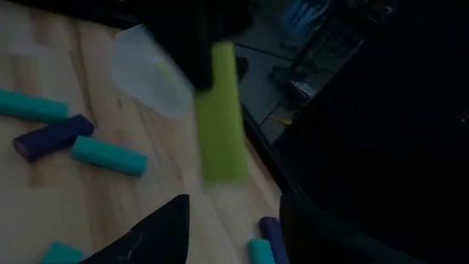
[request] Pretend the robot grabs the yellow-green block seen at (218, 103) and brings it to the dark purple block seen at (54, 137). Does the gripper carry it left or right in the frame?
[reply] Left
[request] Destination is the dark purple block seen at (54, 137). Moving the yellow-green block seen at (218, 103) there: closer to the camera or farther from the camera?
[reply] Farther
